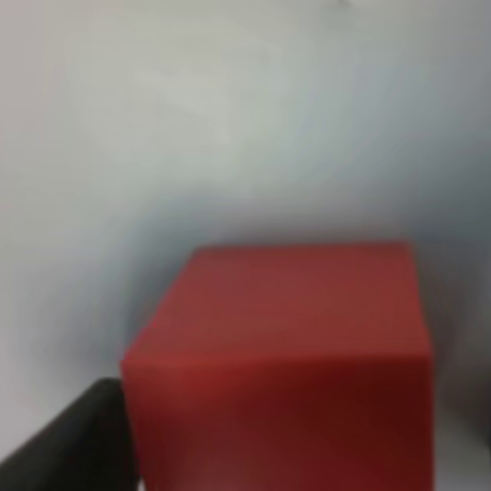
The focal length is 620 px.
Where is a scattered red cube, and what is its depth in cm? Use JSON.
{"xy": [282, 358], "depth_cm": 7.7}
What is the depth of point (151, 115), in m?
0.109
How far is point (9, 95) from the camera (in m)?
0.109
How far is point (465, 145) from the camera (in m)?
0.107
